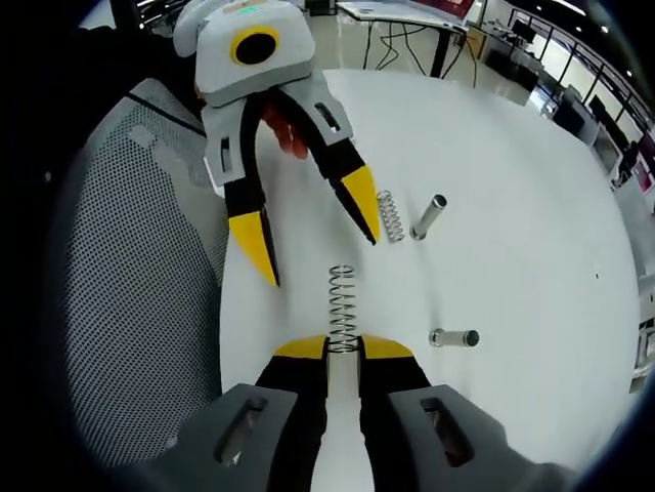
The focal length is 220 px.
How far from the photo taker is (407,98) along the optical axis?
310 mm

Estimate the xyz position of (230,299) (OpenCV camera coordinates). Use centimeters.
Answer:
(-9.8, 5.3, 18.1)

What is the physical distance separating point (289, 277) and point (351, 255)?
6.0cm

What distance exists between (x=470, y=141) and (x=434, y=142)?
0.075 metres

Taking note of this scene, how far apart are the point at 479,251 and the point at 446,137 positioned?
0.181m

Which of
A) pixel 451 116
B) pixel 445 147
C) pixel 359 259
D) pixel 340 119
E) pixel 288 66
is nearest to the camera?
pixel 288 66

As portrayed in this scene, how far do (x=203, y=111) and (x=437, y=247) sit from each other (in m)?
0.232

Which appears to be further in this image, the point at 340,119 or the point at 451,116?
the point at 451,116

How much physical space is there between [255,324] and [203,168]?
0.586 feet

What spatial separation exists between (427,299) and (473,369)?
8.8cm

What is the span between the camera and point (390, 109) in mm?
292

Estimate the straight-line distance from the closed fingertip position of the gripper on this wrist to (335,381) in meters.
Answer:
0.059

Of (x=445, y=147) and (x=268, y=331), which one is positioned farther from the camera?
(x=445, y=147)

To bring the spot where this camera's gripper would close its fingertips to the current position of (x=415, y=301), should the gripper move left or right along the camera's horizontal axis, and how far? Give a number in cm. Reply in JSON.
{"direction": "right", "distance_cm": 6.6}

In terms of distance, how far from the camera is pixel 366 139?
0.259 m

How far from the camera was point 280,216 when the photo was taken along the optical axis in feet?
0.703

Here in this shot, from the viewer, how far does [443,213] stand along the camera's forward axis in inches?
8.40

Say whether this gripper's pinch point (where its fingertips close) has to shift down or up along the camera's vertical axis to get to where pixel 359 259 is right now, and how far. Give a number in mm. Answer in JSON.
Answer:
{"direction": "up", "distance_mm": 46}

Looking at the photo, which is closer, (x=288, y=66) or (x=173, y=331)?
(x=288, y=66)

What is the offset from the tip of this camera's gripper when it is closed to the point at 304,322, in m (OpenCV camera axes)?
(-0.030, 0.005, 0.048)

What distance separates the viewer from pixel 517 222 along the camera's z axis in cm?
20.8

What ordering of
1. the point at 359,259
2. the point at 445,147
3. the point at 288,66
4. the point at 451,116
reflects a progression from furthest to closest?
the point at 451,116
the point at 445,147
the point at 359,259
the point at 288,66

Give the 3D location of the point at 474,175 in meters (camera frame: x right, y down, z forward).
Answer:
(0.185, -0.089, 0.237)

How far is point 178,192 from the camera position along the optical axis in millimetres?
174

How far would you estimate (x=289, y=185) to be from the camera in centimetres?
23.0

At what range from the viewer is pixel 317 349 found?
0.307 ft

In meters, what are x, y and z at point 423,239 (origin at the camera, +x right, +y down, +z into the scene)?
(0.086, -0.003, 0.201)
